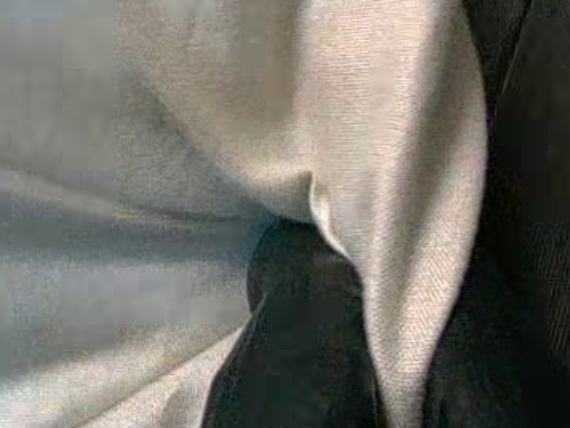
Figure out whether pixel (82, 243) or pixel (372, 32) is nearer the camera.
Pixel (372, 32)

Figure out whether pixel (133, 424) or pixel (391, 360) is nearer the camera.
Pixel (391, 360)

Figure out whether pixel (409, 305) or pixel (174, 323) is nearer the camera.
Pixel (409, 305)

